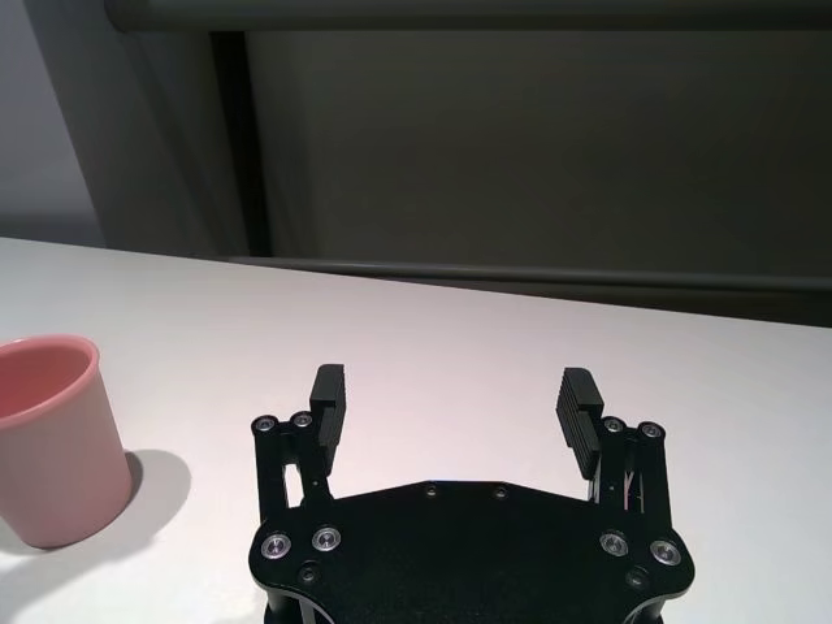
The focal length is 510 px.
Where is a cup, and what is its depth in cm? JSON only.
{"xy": [53, 434], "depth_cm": 21.1}
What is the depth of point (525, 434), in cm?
30.9
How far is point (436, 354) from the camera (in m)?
0.381
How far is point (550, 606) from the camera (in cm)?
9.3
